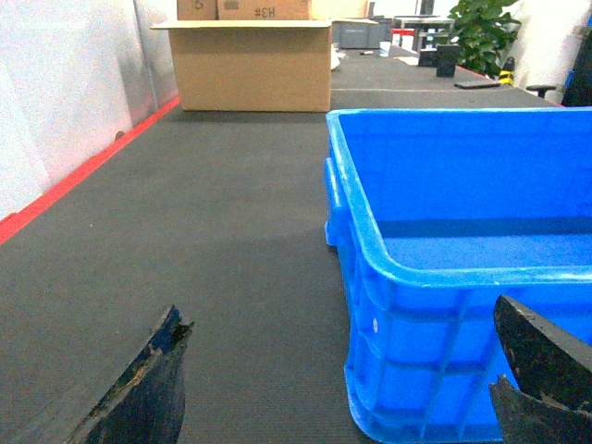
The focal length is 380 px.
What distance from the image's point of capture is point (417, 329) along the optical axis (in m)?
0.22

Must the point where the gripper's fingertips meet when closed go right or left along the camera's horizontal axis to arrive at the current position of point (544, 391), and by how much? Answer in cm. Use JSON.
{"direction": "right", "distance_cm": 4.5}

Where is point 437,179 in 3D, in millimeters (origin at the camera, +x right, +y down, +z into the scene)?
(183, -70, 513)

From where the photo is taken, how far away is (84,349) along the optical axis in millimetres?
363

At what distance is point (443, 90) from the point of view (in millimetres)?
1470

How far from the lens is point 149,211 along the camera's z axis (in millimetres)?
612

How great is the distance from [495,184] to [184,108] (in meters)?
0.97

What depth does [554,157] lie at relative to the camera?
1.639 ft

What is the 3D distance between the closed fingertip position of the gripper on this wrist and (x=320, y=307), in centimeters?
31.4

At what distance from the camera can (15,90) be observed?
2.135 ft

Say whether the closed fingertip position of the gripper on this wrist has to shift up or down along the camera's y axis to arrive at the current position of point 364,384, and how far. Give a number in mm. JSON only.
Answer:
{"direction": "down", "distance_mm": 92}

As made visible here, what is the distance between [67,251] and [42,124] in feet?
1.17

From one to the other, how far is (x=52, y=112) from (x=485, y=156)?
79.4 cm

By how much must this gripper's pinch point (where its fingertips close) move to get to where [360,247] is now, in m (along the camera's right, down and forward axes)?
(0.025, -0.012, 0.127)

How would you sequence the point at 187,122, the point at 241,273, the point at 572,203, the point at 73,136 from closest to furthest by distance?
the point at 241,273, the point at 572,203, the point at 73,136, the point at 187,122

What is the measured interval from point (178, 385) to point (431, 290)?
14.4cm

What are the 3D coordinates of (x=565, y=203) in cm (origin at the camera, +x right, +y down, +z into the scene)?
(37.7, -3.9, 53.8)

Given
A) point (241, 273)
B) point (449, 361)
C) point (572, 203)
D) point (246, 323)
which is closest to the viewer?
point (449, 361)

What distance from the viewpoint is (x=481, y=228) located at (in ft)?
1.72

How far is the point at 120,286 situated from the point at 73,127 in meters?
0.54

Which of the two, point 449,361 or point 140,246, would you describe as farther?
point 140,246

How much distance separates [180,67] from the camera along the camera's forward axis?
3.593 ft

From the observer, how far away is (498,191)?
526 millimetres

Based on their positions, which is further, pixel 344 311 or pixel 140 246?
pixel 140 246

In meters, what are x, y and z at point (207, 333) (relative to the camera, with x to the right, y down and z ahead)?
(-0.098, 0.104, 0.377)

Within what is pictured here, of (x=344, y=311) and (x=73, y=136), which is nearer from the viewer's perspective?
(x=344, y=311)

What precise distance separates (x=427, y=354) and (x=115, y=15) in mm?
1123
